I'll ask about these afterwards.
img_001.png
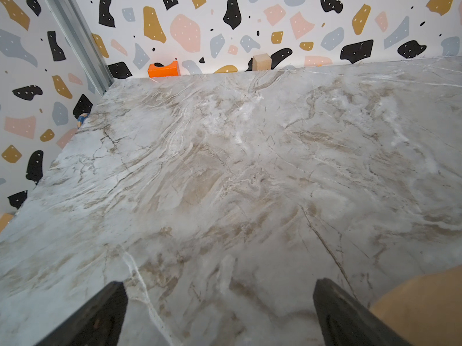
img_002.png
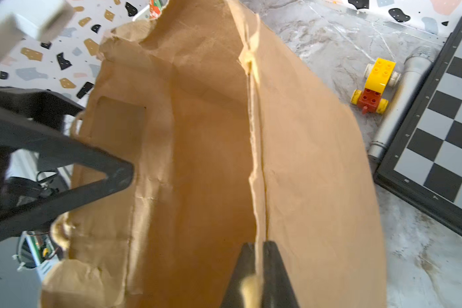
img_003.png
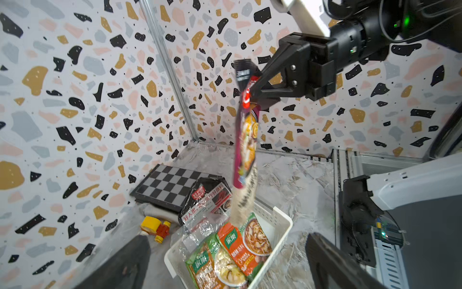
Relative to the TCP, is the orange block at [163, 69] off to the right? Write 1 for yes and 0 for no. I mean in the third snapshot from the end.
0

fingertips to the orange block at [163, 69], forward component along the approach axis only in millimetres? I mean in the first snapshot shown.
376mm

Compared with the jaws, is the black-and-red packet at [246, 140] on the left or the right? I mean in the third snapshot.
right

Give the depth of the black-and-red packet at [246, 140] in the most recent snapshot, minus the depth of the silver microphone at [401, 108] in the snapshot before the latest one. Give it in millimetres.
-147mm

